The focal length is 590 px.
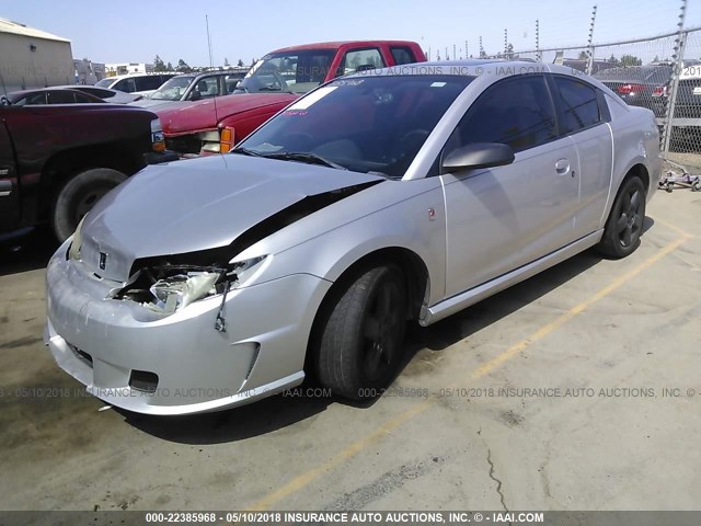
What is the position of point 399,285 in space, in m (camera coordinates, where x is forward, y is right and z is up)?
(3.07, 0.25, -0.12)

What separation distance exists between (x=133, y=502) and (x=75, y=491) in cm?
27

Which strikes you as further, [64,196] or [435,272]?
[64,196]

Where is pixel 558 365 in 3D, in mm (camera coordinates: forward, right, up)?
(3406, 1203, -594)

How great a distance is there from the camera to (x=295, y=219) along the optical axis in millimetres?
2688

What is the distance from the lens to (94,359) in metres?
2.60

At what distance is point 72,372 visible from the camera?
2773mm

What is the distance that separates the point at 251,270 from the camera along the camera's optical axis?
249 centimetres

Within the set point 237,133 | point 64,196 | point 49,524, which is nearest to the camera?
point 49,524

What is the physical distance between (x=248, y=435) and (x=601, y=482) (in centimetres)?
158

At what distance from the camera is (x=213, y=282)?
2461 millimetres

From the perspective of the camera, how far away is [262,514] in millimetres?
2332

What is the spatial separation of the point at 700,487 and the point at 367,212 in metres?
1.85

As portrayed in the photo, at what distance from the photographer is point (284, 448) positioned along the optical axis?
2707mm

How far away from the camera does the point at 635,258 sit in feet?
17.2

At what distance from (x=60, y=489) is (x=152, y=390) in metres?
0.55

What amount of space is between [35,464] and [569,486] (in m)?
2.32

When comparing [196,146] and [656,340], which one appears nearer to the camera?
[656,340]

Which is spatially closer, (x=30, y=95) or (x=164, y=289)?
(x=164, y=289)

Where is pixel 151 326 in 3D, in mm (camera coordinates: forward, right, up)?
(2404, -813, -258)

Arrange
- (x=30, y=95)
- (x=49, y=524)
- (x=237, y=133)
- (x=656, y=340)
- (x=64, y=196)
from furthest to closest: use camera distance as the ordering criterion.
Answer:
(x=30, y=95) → (x=237, y=133) → (x=64, y=196) → (x=656, y=340) → (x=49, y=524)

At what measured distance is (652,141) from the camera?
517 cm

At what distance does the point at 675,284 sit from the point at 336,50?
496 cm
